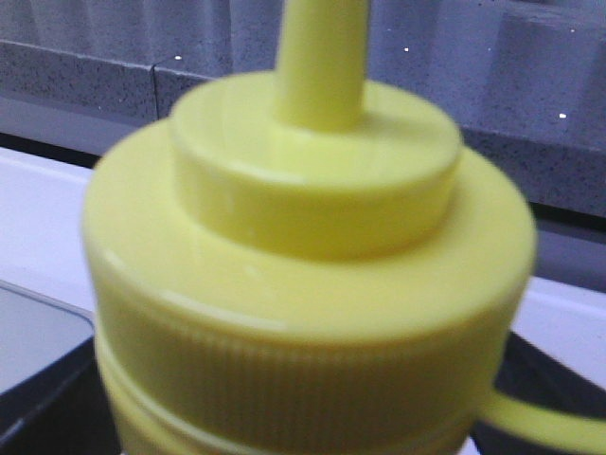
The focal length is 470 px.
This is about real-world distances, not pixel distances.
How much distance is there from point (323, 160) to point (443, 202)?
1.8 centimetres

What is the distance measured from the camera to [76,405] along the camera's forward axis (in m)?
0.07

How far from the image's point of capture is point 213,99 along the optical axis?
2.69 inches

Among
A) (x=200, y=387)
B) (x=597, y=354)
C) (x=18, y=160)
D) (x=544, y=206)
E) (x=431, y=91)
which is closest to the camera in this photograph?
(x=200, y=387)

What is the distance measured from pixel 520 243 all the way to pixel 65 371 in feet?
0.24

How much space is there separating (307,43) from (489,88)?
325 millimetres

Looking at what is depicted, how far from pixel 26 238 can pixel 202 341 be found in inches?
12.24

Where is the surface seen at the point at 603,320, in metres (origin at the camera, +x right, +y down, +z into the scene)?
(0.183, 0.063, 0.284)

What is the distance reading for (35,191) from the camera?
358 millimetres

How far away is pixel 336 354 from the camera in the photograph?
0.05m

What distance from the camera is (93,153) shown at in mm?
394

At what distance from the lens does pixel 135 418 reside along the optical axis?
61 mm

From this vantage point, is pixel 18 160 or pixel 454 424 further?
pixel 18 160

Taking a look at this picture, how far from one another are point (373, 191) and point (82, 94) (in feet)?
1.14

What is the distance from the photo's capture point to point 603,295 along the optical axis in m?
0.30

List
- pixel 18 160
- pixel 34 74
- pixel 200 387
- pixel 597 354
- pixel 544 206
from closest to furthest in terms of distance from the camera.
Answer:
1. pixel 200 387
2. pixel 597 354
3. pixel 544 206
4. pixel 34 74
5. pixel 18 160

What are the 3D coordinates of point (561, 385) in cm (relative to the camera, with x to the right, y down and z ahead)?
(4.1, 2.6, 7.4)

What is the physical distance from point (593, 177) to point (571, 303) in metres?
0.08

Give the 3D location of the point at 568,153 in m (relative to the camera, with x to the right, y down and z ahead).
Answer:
(0.149, -0.035, 0.262)

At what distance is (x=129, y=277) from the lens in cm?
5.2

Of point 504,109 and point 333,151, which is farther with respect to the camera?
point 504,109

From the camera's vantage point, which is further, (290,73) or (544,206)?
(544,206)

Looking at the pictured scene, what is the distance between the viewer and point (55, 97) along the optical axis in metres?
0.36
